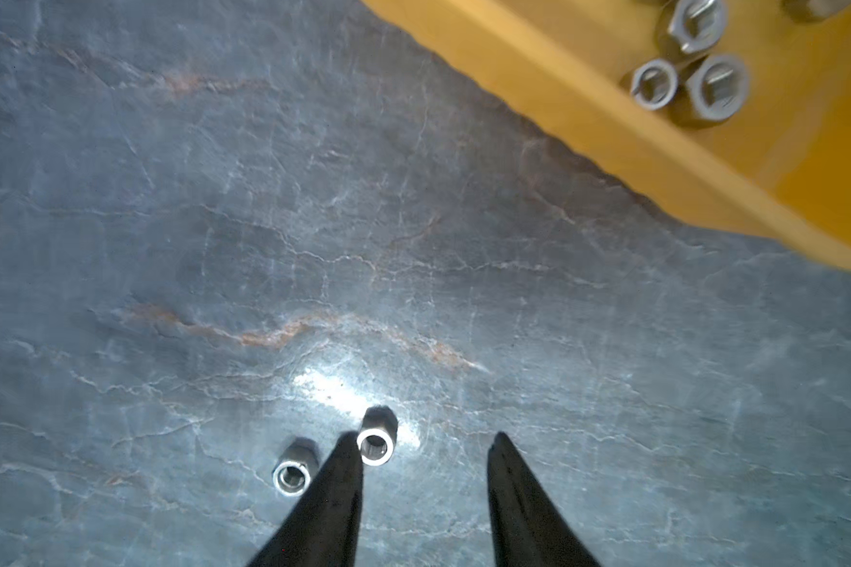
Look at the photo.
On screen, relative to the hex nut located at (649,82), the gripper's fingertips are lower.
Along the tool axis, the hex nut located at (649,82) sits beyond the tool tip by 9.5 cm.
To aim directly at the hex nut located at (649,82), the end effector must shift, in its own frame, up.
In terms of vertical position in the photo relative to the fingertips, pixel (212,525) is further down.
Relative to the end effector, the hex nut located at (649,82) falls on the right.
